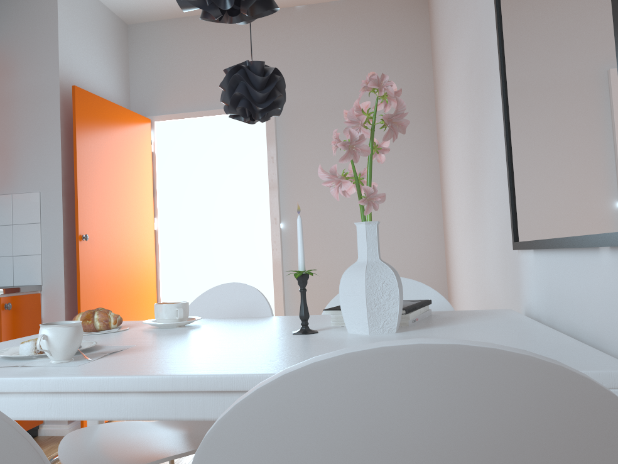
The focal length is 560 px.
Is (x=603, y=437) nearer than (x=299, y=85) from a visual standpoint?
Yes

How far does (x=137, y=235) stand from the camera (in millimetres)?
3801

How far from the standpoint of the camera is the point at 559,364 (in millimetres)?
441

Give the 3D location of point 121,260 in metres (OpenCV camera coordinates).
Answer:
(-1.22, 0.19, 3.60)

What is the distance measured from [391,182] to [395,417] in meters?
3.47

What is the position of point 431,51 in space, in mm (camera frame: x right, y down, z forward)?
(839, -1242, 3843)

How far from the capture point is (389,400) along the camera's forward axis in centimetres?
45

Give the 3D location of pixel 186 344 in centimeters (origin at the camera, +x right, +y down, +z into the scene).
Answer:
(-25, 24, 116)

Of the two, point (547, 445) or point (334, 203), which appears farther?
point (334, 203)

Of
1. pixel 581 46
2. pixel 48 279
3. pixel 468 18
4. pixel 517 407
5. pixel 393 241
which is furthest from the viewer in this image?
pixel 393 241

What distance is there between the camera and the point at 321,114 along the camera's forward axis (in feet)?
12.9

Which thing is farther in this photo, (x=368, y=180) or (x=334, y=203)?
(x=334, y=203)

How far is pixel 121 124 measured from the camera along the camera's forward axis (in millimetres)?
3691

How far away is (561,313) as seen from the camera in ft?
3.88

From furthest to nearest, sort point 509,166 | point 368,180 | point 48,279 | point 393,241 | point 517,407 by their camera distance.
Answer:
1. point 393,241
2. point 48,279
3. point 509,166
4. point 368,180
5. point 517,407

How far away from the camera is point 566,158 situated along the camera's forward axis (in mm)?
1047

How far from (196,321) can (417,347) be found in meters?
1.26

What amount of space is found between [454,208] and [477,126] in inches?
39.4

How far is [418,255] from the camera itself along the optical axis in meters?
3.80

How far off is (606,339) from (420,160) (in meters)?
2.98

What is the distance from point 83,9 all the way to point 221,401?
3.50 metres

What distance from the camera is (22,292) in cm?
305

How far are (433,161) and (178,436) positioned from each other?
2733 millimetres
